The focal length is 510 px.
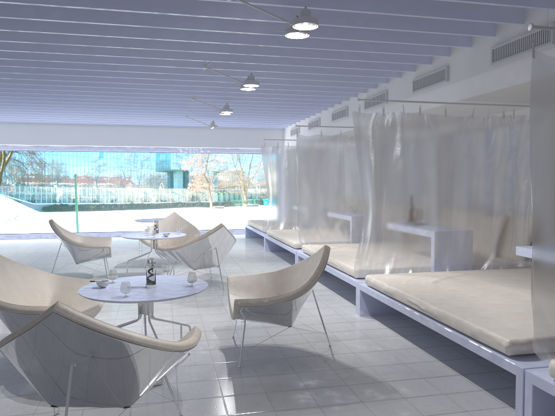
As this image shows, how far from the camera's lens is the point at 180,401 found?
2845 mm

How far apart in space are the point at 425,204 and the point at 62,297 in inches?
127

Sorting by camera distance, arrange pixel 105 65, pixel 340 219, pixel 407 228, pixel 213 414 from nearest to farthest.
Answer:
pixel 213 414
pixel 407 228
pixel 105 65
pixel 340 219

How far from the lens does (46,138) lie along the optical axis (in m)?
10.7

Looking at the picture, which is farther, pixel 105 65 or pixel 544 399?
pixel 105 65

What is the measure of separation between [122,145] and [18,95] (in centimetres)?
376

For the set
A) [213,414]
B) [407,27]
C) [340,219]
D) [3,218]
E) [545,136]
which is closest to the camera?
[545,136]

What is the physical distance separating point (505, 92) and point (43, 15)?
12.5ft

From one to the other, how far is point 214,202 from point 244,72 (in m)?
7.63

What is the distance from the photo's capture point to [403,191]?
471 cm

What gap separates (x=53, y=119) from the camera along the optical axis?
1005cm

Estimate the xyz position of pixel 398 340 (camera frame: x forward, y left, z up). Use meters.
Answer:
(3.94, -0.93, -1.02)

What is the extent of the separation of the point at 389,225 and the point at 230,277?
5.29 ft

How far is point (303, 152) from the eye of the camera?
6.76 meters

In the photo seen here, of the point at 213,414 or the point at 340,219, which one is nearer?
the point at 213,414

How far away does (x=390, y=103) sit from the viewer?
629cm

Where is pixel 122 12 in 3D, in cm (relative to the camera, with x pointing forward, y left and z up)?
(396, 121, 153)

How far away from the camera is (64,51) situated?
15.9ft

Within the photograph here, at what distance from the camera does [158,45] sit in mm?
4705

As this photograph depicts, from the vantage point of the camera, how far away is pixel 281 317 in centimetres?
343

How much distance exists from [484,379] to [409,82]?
12.0 ft

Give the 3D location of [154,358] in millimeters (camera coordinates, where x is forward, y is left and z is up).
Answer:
(2186, 528, -648)

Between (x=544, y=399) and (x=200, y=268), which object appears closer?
(x=544, y=399)
